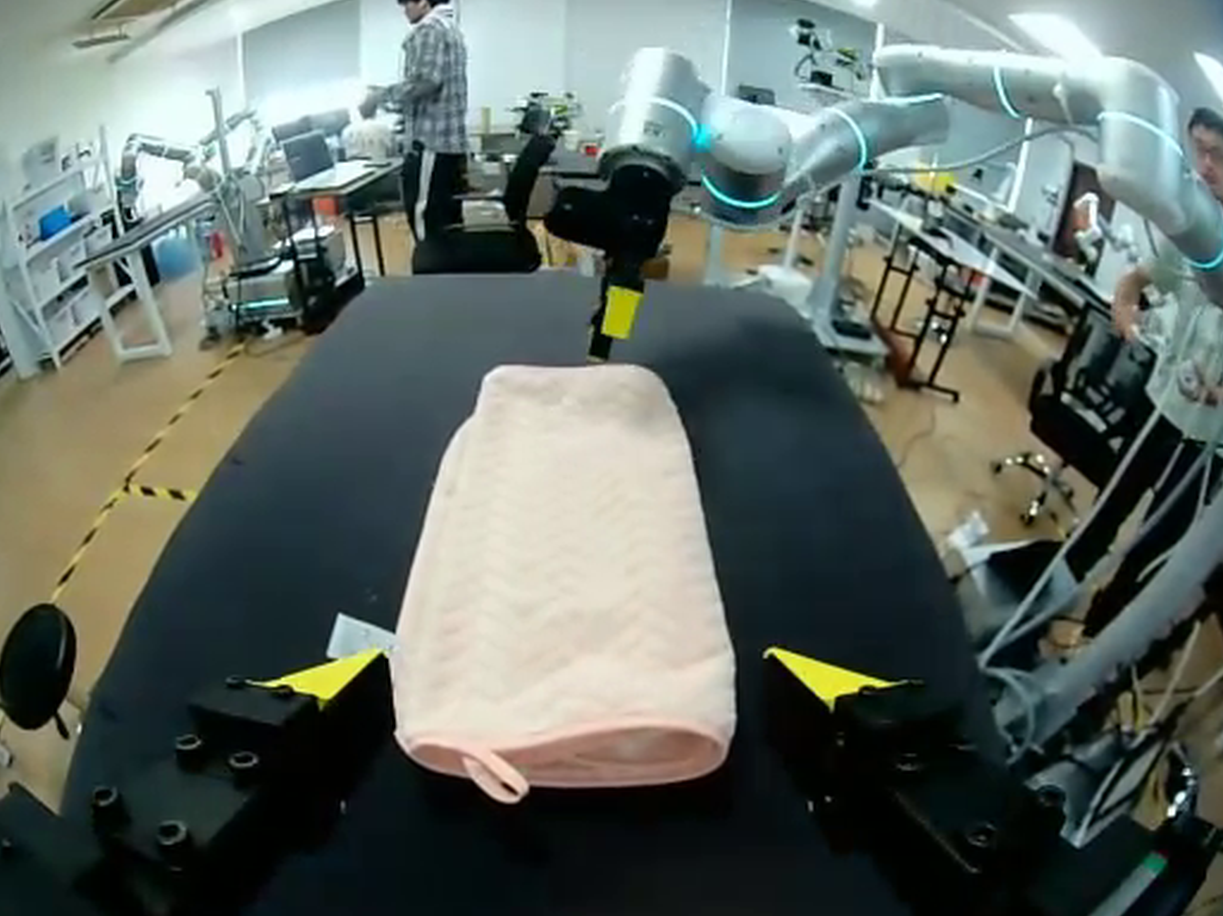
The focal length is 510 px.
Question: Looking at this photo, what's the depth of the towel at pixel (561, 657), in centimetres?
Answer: 26.3 cm

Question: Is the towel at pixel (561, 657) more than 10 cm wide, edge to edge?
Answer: yes

